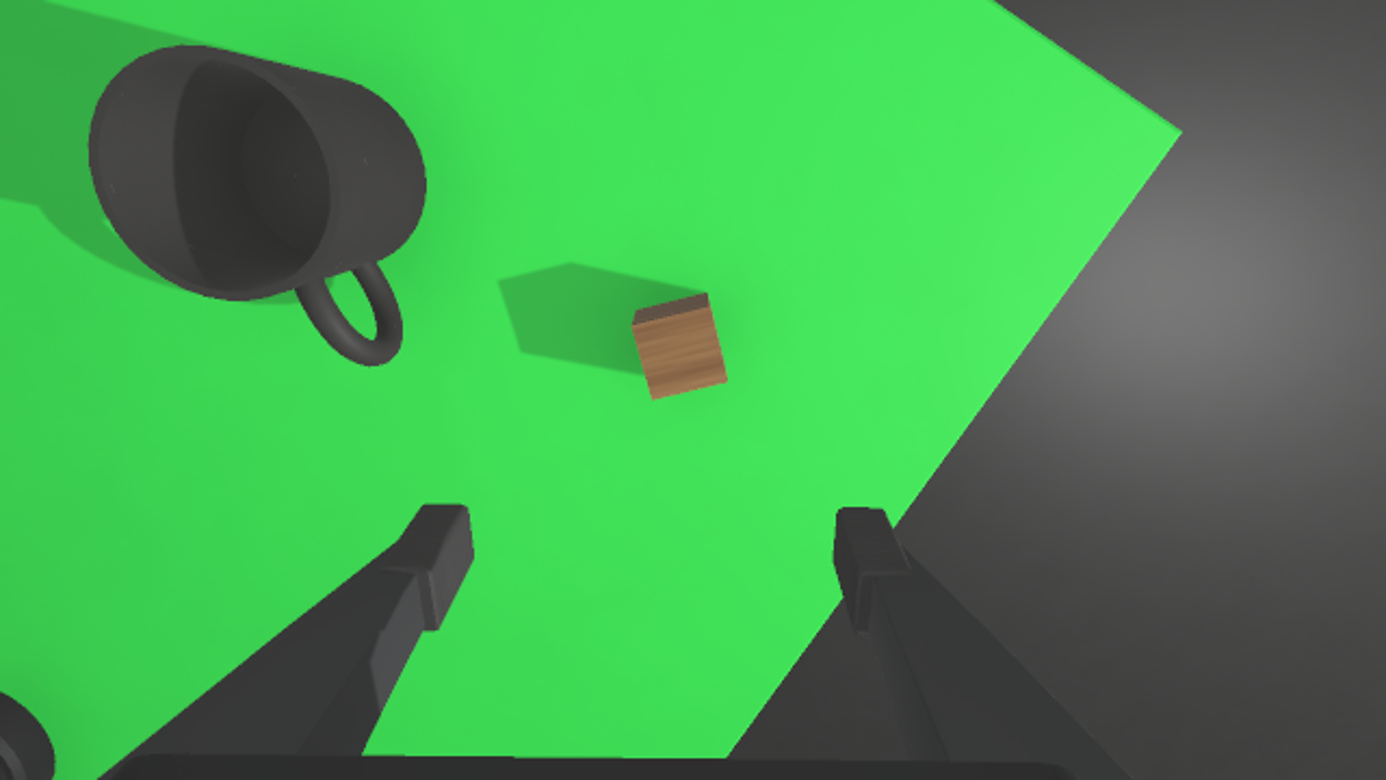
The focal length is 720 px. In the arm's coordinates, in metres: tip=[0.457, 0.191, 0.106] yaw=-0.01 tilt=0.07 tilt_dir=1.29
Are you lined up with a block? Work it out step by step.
Block: at (678, 345)
Spot straight below the gripper: (669, 345)
Offset right in the picture ≈ 0.004 m
Offset up in the picture ≈ 0.000 m
Picture right, in the arm's axes = (cos(yaw), sin(yaw)) = (cos(-0.01), sin(-0.01)) = (1.000, -0.010)
Picture up, in the arm's axes = (-sin(yaw), cos(yaw)) = (0.010, 1.000)
Move = offset right · picture right + offset up · picture up = 0.004 · (1.000, -0.010) + 0.000 · (0.010, 1.000) = (0.004, 0.000) m
Target = tip + move = (0.457, 0.191) + (0.004, 0.000) = (0.461, 0.191) m
Distance to move = √(0.004² + 0.000²) = 0.004 m
Lined up (within 0.02 m)? 0.004 < 0.02, so yes
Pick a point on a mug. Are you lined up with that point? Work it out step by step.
Mug: at (258, 183)
Spot straight below the gripper: (669, 345)
Offset right in the picture ≈ -0.168 m
Offset up in the picture ≈ 0.060 m
Picture right, in the arm's axes = (cos(yaw), sin(yaw)) = (cos(-0.01), sin(-0.01)) = (1.000, -0.010)
Picture up, in the arm's axes = (-sin(yaw), cos(yaw)) = (0.010, 1.000)
Move = offset right · picture right + offset up · picture up = -0.168 · (1.000, -0.010) + 0.060 · (0.010, 1.000) = (-0.167, 0.062) m
Target = tip + move = (0.457, 0.191) + (-0.167, 0.062) = (0.290, 0.253) m
Distance to move = √((-0.167)² + 0.062²) = 0.178 m
Lined up (within 0.02 m)? 0.178 ≥ 0.02, so no
